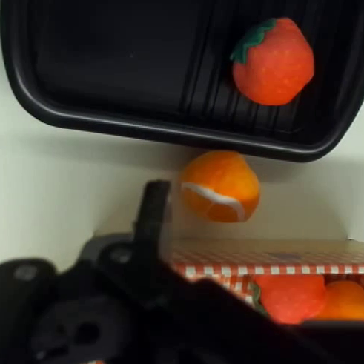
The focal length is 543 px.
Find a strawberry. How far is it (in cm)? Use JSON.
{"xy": [274, 62], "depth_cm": 34.3}
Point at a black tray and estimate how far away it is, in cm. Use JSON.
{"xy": [120, 25], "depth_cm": 34.4}
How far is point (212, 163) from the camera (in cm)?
35.5
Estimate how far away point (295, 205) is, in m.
0.433
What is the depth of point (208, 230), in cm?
40.8
